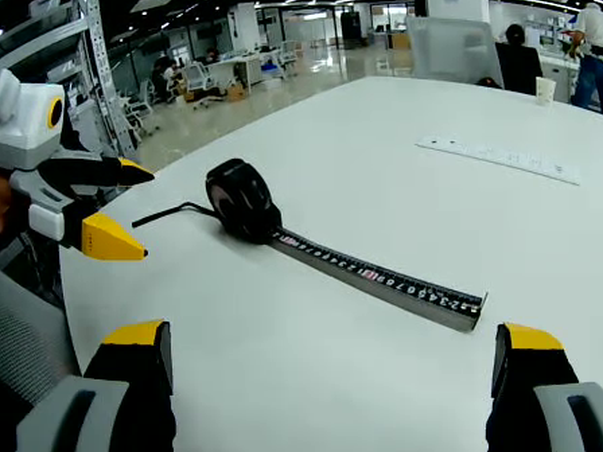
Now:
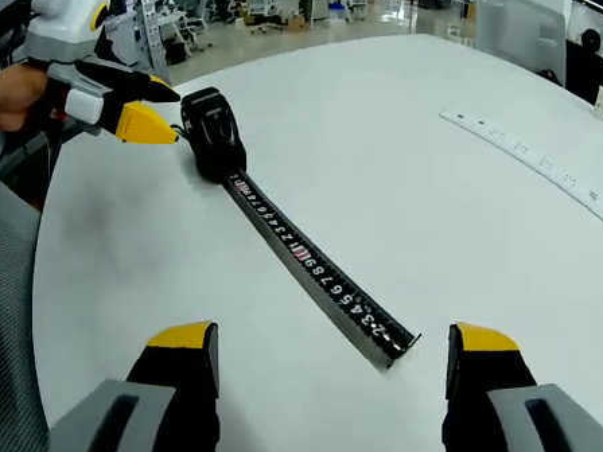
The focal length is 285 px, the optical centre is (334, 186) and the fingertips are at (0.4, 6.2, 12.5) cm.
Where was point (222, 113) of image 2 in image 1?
[258, 179]
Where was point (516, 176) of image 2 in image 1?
[494, 176]
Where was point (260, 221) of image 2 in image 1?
[323, 262]
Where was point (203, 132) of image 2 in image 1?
[243, 199]
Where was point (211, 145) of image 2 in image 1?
[251, 210]
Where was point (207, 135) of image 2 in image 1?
[247, 201]
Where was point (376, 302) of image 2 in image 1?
[444, 287]
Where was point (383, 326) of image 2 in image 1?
[457, 301]
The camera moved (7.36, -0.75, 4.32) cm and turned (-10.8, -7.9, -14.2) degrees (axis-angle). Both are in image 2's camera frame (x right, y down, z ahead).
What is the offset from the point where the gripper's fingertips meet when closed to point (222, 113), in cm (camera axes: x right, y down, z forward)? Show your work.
Match in image 1: (258, 179)
Lens distortion: small
With the camera's turn undone = (258, 179) rotated by (10.8, 7.9, 14.2) degrees = (308, 112)
Shift in x = 308 - 222 = 86 px
Pixels from centre = 308 - 334 = -26 px
Depth = (focal length × move right - pixels from centre × move ahead) / shift = (285 × 7.36 - (-26) × 4.32) / 86 = (2097.6 - (-112.32)) / 86 = 2209.92 / 86 = 25.7 cm
Right of the camera ≈ -10.9 cm
Down from the camera ≈ -7.1 cm
Offset = (right, down, depth) - fingertips = (-10.9, -7.1, 25.7) - (0.4, 6.2, 12.5) = (-11.3, -13.3, 13.2) cm
Between the fingers? no
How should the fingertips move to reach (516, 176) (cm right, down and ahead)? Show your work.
Match in image 1: (494, 176)
Lens distortion: significant, but it mostly cancels in the depth
With the camera's turn undone = (494, 176) rotated by (10.8, 7.9, 14.2) degrees = (557, 168)
Shift in x = 557 - 516 = 41 px
Pixels from centre = 557 - 334 = 223 px
Depth = (focal length × move right - pixels from centre × move ahead) / shift = (285 × 7.36 - 223 × 4.32) / 41 = (2097.6 - 963.36) / 41 = 1134.24 / 41 = 27.7 cm
Right of the camera ≈ 20.6 cm
Down from the camera ≈ -1.1 cm
Offset = (right, down, depth) - fingertips = (20.6, -1.1, 27.7) - (0.4, 6.2, 12.5) = (20.2, -7.3, 15.2) cm
Between the fingers? no
